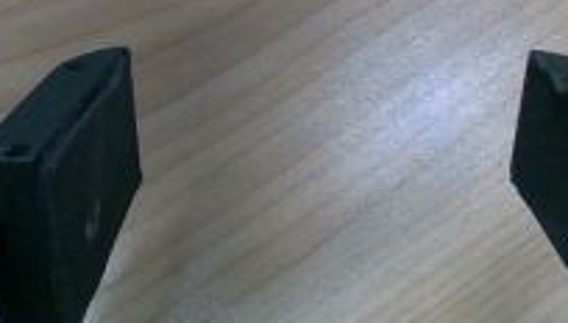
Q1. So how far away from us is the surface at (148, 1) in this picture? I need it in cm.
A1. 14.9

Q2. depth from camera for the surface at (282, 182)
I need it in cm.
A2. 13.1

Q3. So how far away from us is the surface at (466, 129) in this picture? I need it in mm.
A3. 142

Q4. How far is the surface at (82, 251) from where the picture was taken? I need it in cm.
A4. 8.0

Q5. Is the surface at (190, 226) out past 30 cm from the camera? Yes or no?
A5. no

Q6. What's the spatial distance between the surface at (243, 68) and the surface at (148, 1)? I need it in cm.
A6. 3.1

